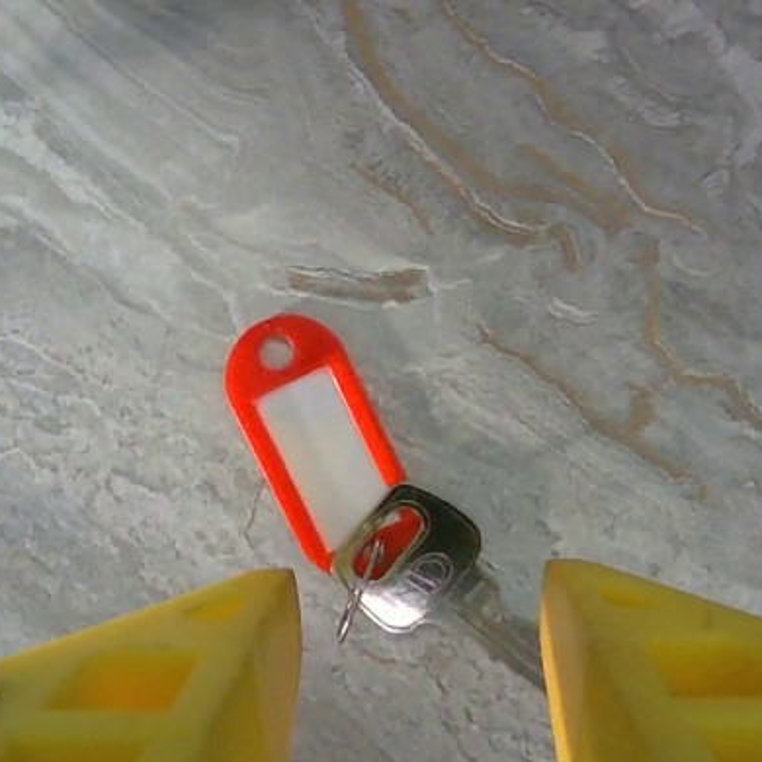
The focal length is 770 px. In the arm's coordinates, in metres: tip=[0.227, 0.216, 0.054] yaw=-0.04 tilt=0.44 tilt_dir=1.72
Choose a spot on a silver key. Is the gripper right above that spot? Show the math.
Silver key: pixel (421, 567)
Going straight down, the gripper lands at: (439, 516)
Gap right in the image ~ -0.004 m
Gap up in the image ~ -0.009 m
Image right, in the arm's axes = (cos(yaw), sin(yaw)) = (cos(-0.04), sin(-0.04)) = (0.999, -0.040)
Image up, in the arm's axes = (-sin(yaw), cos(yaw)) = (0.040, 0.999)
Move = gap right * image right + gap up * image up = -0.004 * (0.999, -0.040) + (-0.009) * (0.040, 0.999) = (-0.004, -0.009) m
Target = tip + move = (0.227, 0.216) + (-0.004, -0.009) = (0.223, 0.207) m
Distance to move = sqrt((-0.004)**2 + (-0.009)**2) = 0.010 m
Lined up (within 0.02 m)? 0.010 < 0.02, so yes
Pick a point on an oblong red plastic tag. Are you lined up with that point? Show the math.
Oblong red plastic tag: pixel (313, 438)
Going straight down, the gripper lands at: (439, 516)
Gap right in the image ~ -0.022 m
Gap up in the image ~ 0.013 m
Image right, in the arm's axes = (cos(yaw), sin(yaw)) = (cos(-0.04), sin(-0.04)) = (0.999, -0.040)
Image up, in the arm's axes = (-sin(yaw), cos(yaw)) = (0.040, 0.999)
Move = gap right * image right + gap up * image up = -0.022 * (0.999, -0.040) + 0.013 * (0.040, 0.999) = (-0.021, 0.014) m
Target = tip + move = (0.227, 0.216) + (-0.021, 0.014) = (0.206, 0.230) m
Distance to move = sqrt((-0.021)**2 + 0.014**2) = 0.025 m
Lined up (within 0.02 m)? 0.025 >= 0.02, so no
